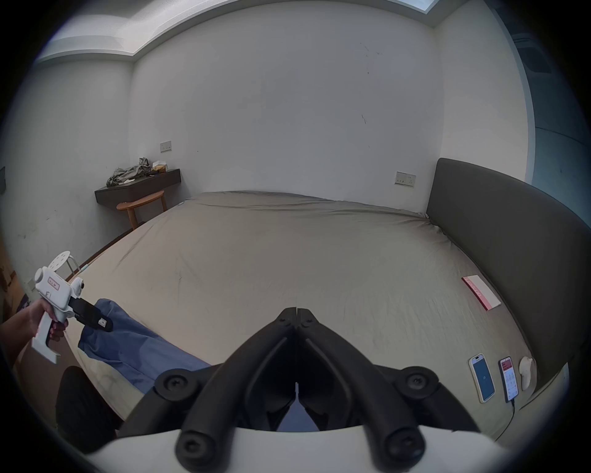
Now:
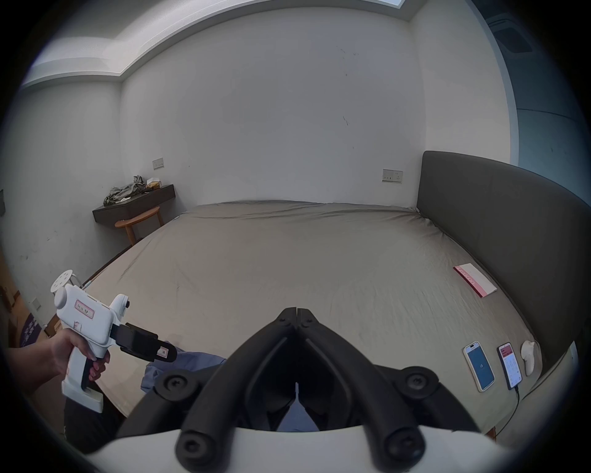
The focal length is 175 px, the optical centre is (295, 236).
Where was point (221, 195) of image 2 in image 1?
[229, 184]
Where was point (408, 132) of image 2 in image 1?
[424, 137]
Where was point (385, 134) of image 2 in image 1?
[402, 136]
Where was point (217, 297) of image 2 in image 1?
[222, 292]
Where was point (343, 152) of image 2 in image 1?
[358, 150]
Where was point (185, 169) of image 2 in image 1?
[193, 155]
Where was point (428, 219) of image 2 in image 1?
[437, 226]
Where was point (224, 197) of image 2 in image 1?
[232, 186]
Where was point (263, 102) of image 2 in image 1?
[281, 92]
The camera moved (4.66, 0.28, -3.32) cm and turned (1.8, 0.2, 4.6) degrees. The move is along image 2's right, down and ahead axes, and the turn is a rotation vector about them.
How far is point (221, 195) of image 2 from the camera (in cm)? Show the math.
Same point in image 1: (229, 184)
Lens distortion: small
Without the rotation = (229, 184) rotated by (-1.8, -0.2, -4.6) degrees = (225, 195)
Shift in x = 225 - 221 = 4 px, too small to triangulate
Depth by eye: about 145.5 cm
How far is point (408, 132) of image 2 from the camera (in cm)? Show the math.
Same point in image 1: (424, 137)
Lens distortion: too large to triangulate
Depth by eye: about 102.0 cm
